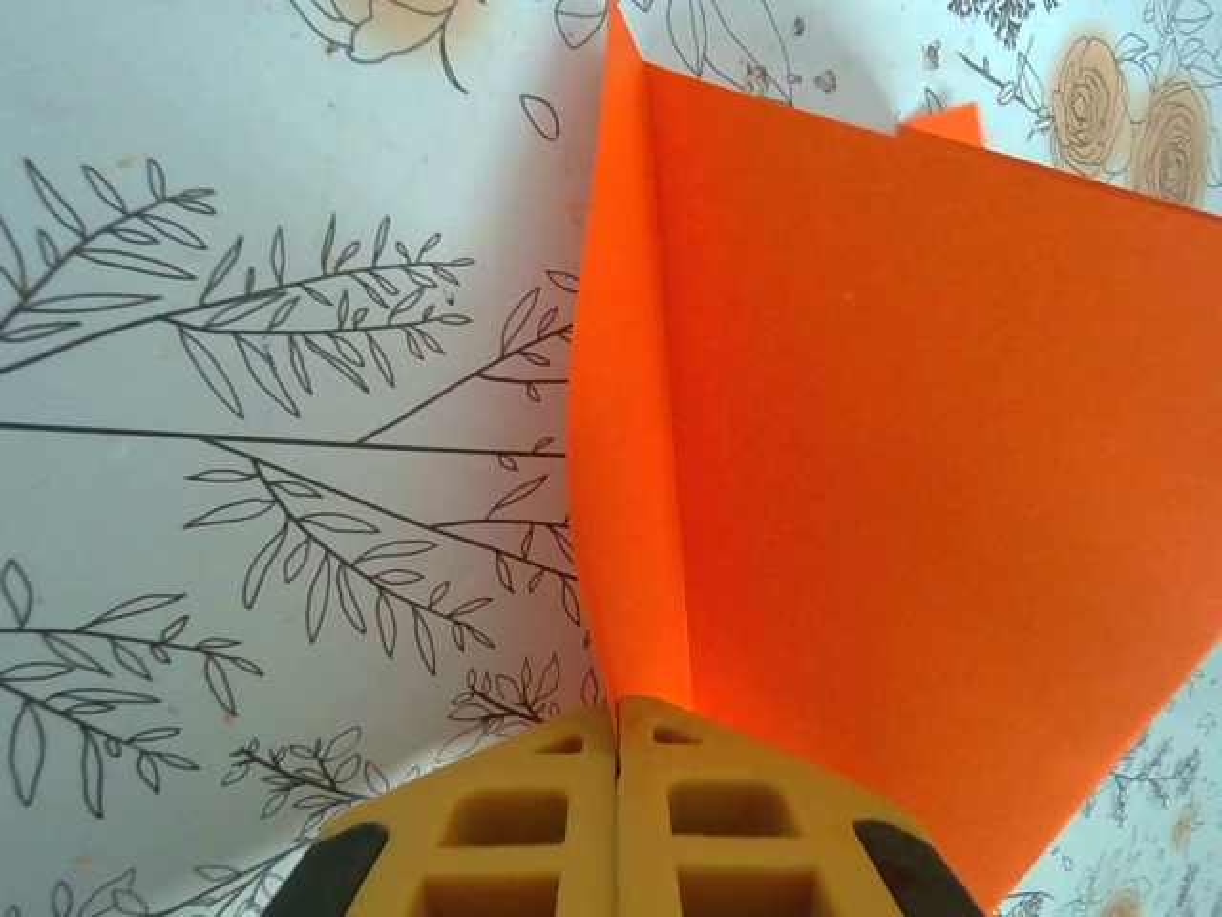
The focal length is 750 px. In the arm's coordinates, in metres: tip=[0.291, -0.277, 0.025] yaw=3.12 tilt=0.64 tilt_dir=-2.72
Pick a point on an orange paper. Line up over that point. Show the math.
Orange paper: pixel (898, 444)
Spot straight below the gripper: (555, 689)
Gap right in the image: about 0.040 m
Gap up in the image: about 0.034 m
Image right, in the arm's axes = (cos(yaw), sin(yaw)) = (cos(3.12), sin(3.12)) = (-1.000, 0.022)
Image up, in the arm's axes = (-sin(yaw), cos(yaw)) = (-0.022, -1.000)
Move = gap right * image right + gap up * image up = 0.040 * (-1.000, 0.022) + 0.034 * (-0.022, -1.000) = (-0.041, -0.033) m
New position = tip + move = (0.291, -0.277) + (-0.041, -0.033) = (0.250, -0.310) m
Distance to move = sqrt((-0.041)^2 + (-0.033)^2) = 0.053 m
Already lined up (within 0.02 m)? 0.053 >= 0.02, so no
